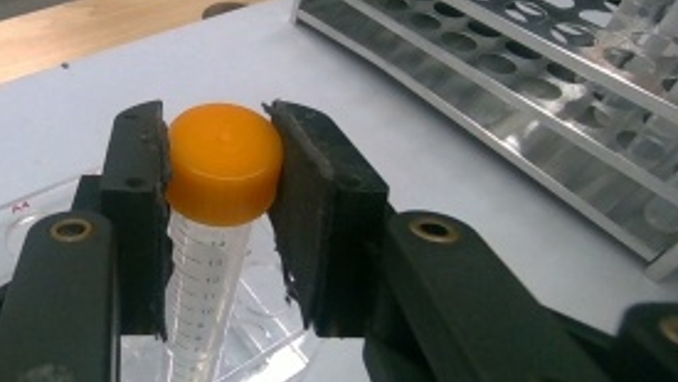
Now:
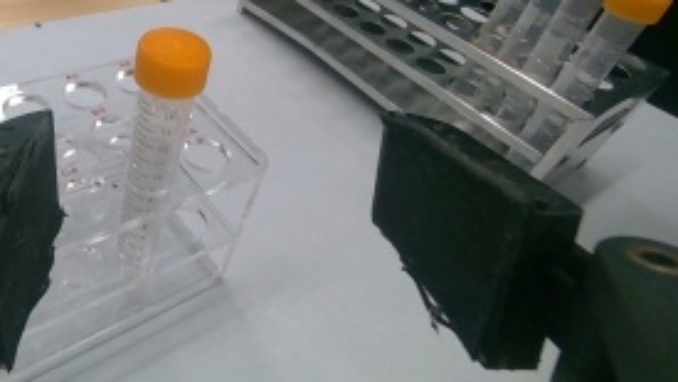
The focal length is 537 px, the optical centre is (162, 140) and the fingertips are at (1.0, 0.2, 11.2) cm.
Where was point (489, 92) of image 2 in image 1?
[619, 117]
